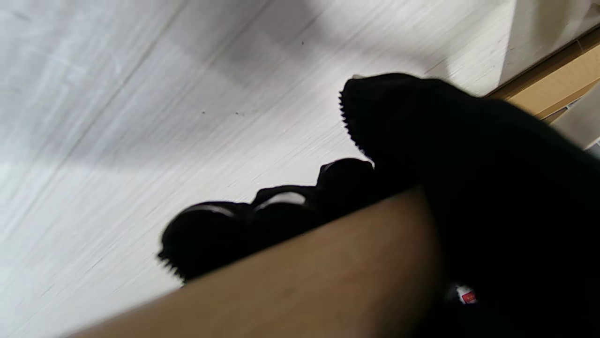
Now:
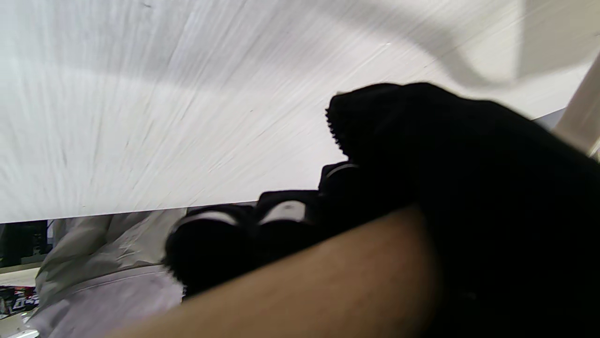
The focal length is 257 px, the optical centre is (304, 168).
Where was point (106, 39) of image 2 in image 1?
[7, 246]
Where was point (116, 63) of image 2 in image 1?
[12, 254]
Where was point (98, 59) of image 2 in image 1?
out of view
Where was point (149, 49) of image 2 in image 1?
[45, 241]
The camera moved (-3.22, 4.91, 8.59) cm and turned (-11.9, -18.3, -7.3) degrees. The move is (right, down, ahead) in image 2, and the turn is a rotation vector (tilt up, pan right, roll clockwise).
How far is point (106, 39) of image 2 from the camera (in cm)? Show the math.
In image 1: (7, 246)
Lens distortion: too large to triangulate
Depth ≈ 11.6 cm
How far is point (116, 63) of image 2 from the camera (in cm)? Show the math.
In image 1: (12, 254)
Lens distortion: too large to triangulate
Depth ≈ 13.1 cm
